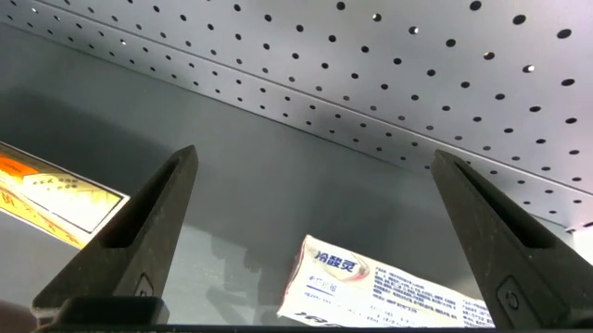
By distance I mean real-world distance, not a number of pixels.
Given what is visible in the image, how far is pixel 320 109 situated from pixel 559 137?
0.201m

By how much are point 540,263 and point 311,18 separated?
220mm

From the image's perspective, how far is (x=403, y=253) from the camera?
275 mm

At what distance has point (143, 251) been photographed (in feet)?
0.257

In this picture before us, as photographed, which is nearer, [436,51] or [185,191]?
[185,191]

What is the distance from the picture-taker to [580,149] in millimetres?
240

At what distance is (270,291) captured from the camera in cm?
25.4

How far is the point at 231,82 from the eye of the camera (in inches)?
12.72

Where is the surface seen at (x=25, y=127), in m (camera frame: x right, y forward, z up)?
(-0.287, 0.319, 0.042)

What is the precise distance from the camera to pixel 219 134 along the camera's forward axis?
0.333 m

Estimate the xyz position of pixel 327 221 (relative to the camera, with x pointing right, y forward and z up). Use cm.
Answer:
(3.1, 28.9, -5.3)

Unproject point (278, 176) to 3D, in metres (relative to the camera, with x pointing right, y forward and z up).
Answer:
(-0.017, 0.312, -0.010)

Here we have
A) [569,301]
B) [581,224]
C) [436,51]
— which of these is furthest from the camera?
[581,224]

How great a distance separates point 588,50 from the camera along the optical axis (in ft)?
0.594

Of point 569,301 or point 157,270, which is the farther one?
point 157,270

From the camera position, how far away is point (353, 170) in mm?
321

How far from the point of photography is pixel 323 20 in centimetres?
23.2

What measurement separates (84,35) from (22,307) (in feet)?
0.910

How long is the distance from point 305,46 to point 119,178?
21.7 centimetres

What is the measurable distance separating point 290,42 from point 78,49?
0.278m

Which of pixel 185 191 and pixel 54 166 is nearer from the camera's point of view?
pixel 185 191

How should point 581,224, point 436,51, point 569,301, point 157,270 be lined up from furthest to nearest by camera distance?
point 581,224
point 436,51
point 157,270
point 569,301

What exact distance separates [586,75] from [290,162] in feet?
0.783
